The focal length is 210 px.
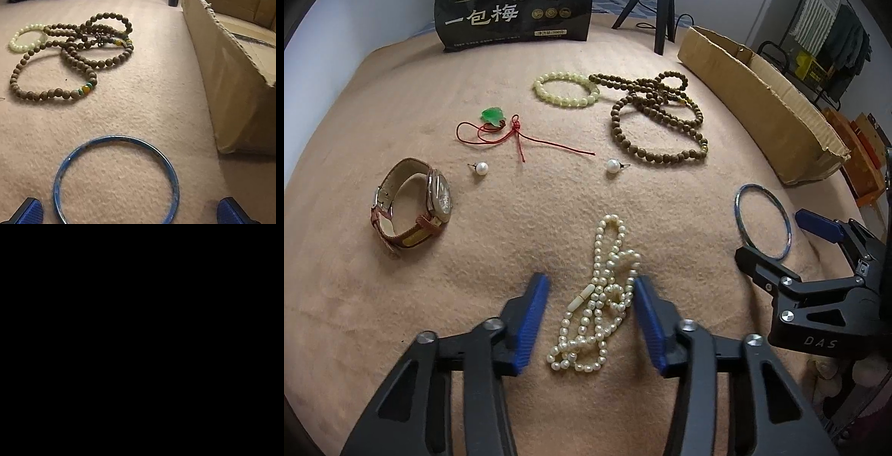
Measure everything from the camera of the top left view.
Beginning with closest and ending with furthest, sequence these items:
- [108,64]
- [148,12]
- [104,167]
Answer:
1. [104,167]
2. [108,64]
3. [148,12]

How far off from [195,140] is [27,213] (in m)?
0.108

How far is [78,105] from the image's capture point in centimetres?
14.5

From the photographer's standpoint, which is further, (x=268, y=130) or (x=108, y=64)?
(x=108, y=64)

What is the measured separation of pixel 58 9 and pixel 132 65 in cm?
19.3

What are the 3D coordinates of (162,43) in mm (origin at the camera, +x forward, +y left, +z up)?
(206, -25, 72)

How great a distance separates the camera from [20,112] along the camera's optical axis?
0.139 metres

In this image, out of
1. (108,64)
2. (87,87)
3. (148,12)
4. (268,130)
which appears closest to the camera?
(268,130)

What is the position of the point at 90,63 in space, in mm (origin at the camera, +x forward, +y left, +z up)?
(170, 40, 42)

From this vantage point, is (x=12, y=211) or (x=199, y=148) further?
(x=199, y=148)

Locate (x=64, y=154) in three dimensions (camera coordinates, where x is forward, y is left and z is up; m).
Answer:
(0.120, 0.045, -0.025)

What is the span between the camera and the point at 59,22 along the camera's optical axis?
0.781 feet

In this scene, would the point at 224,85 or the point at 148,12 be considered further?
the point at 148,12

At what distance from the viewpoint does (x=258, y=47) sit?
8.51 inches

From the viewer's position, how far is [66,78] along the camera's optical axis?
164mm

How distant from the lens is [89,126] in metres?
0.134

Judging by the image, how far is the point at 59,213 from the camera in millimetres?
94

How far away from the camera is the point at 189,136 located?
0.133m

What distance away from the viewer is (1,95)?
0.497ft

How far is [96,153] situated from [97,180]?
18 millimetres

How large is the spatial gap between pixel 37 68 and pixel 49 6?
184mm

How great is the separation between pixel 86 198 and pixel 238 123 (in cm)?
9.1
